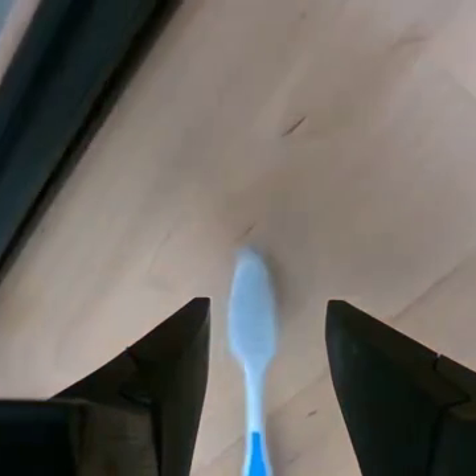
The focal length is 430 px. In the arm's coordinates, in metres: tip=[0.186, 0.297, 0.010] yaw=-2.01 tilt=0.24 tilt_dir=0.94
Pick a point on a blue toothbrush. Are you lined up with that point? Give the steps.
Blue toothbrush: pixel (251, 347)
Where the gripper would land: (274, 293)
Gap right in the picture ~ -0.006 m
Gap up in the picture ~ -0.017 m
Picture right, in the arm's axes = (cos(yaw), sin(yaw)) = (cos(-2.01), sin(-2.01)) = (-0.425, -0.905)
Picture up, in the arm's axes = (-sin(yaw), cos(yaw)) = (0.905, -0.425)
Move = gap right * picture right + gap up * picture up = -0.006 * (-0.425, -0.905) + (-0.017) * (0.905, -0.425) = (-0.013, 0.013) m
Goal = tip + move = (0.186, 0.297) + (-0.013, 0.013) = (0.173, 0.310) m
Distance to move = sqrt((-0.013)**2 + 0.013**2) = 0.018 m
Lined up (within 0.02 m)? 0.018 < 0.02, so yes
